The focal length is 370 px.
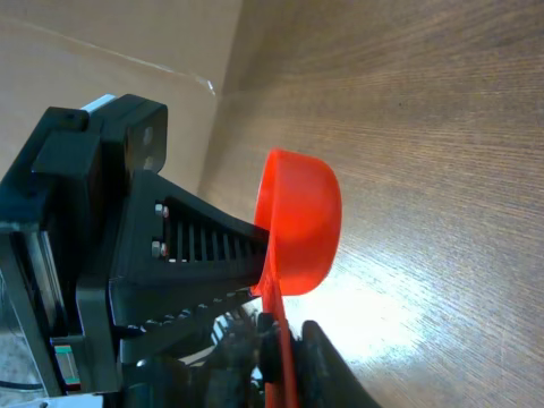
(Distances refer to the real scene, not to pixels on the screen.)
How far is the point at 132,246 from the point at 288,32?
491 millimetres

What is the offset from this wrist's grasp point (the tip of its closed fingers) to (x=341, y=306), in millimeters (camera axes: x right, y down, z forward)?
(60, 55, 227)

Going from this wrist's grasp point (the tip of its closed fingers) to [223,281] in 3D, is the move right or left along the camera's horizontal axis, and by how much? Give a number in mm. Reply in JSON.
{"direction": "left", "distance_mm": 19}

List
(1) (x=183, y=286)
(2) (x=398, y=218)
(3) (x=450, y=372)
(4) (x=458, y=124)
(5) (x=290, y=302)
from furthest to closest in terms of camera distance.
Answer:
(5) (x=290, y=302), (2) (x=398, y=218), (4) (x=458, y=124), (3) (x=450, y=372), (1) (x=183, y=286)

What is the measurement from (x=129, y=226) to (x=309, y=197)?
0.066 metres

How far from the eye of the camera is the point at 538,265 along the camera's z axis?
0.611 feet

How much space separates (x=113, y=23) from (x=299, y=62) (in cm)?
44.5

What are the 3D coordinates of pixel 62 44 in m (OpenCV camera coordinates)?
(-0.393, -0.300, 0.692)

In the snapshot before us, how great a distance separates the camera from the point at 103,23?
707 mm

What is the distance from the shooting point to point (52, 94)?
0.704 m

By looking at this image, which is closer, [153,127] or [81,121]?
[81,121]

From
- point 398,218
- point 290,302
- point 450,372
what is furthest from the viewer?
point 290,302

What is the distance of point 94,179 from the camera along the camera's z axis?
0.123m

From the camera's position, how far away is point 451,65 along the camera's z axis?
0.260 metres

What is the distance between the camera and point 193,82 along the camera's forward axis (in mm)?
787

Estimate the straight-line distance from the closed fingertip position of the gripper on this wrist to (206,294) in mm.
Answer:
49

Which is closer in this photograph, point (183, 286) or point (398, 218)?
point (183, 286)

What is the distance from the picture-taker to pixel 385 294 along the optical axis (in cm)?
27.8

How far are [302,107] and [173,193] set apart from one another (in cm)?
33.0

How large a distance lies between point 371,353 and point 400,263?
0.074m

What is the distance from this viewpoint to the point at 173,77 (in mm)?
771

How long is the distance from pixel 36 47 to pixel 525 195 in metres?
0.800

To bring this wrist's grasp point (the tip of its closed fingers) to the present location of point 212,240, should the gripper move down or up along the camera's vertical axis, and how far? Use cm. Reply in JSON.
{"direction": "up", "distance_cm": 1.9}

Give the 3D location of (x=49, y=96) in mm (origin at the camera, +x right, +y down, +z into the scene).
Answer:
(-424, -204, 703)

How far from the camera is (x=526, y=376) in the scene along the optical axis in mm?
183

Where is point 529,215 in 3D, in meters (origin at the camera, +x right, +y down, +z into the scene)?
(0.139, 0.006, 0.195)
